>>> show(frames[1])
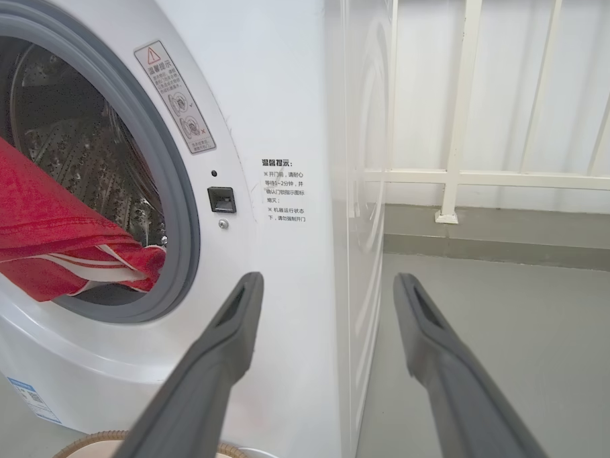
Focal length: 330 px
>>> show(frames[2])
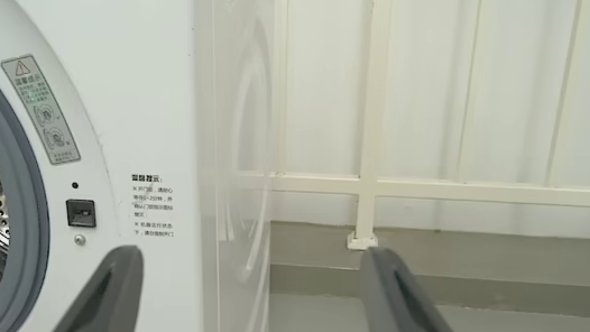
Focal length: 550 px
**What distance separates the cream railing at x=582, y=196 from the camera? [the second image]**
120.8 centimetres.

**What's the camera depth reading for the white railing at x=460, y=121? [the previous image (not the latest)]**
86.4 centimetres.

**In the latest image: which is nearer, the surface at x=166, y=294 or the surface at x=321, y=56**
The surface at x=166, y=294.

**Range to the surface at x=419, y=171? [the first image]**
94.8 centimetres.

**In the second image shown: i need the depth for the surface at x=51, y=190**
38.6 centimetres.

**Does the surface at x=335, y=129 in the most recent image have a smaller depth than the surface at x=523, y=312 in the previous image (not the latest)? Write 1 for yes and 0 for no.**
0

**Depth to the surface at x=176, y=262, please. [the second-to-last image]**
30.9 centimetres.

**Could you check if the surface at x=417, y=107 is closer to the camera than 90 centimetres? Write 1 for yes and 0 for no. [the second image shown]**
0

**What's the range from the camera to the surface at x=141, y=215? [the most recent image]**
36.6 centimetres.

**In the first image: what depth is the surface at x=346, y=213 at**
26.1 centimetres.

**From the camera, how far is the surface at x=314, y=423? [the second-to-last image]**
32.6 centimetres.

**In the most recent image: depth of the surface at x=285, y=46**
108.6 centimetres.

